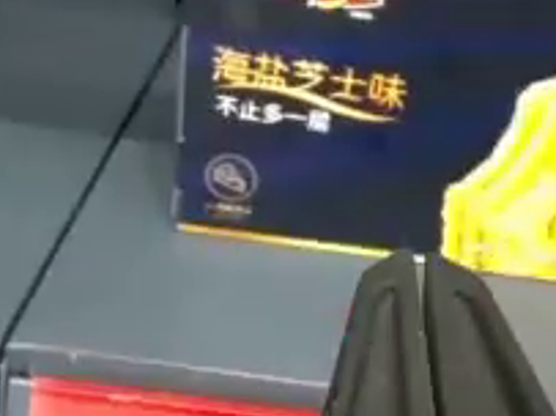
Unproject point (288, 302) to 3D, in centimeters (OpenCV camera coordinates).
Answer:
(0.4, 3.0, 28.4)

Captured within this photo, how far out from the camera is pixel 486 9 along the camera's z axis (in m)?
0.268

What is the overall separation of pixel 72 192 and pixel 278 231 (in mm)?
76

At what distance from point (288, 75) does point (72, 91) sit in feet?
0.480

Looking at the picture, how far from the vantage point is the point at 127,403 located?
247 millimetres

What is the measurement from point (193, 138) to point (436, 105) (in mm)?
79

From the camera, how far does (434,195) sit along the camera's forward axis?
0.298 metres

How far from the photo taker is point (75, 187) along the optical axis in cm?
33.3

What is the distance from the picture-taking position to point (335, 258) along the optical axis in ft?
1.012

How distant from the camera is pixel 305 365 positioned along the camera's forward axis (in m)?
0.257

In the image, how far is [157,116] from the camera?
1.271ft

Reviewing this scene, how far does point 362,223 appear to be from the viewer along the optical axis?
0.306m

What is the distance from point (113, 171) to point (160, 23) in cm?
15.5

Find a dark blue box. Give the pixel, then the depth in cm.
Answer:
(442,105), 28.3 cm

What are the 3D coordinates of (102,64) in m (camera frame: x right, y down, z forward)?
(-0.079, -0.065, 0.428)
